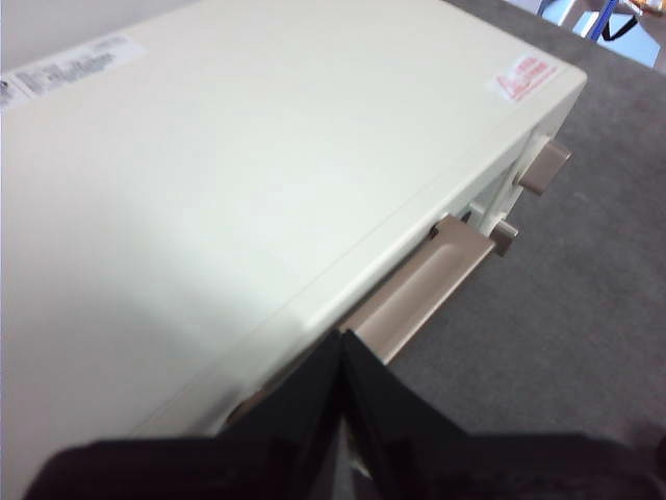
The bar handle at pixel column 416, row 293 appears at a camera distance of 19.7 cm.
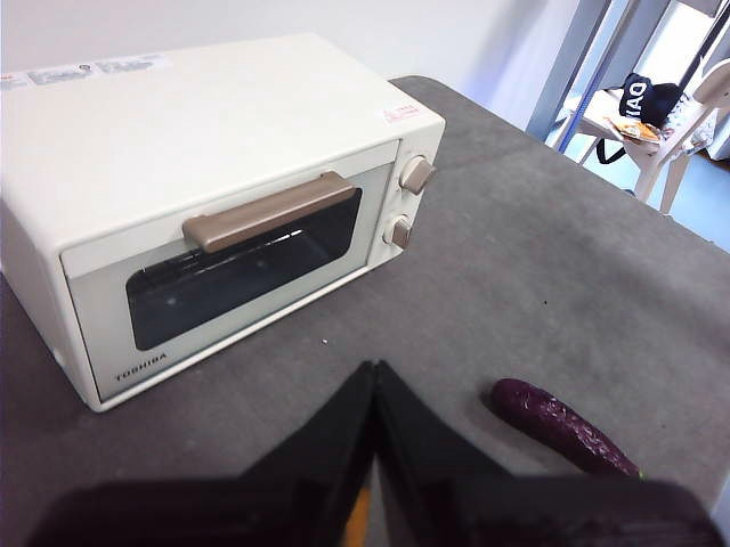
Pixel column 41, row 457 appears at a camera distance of 40.5 cm.
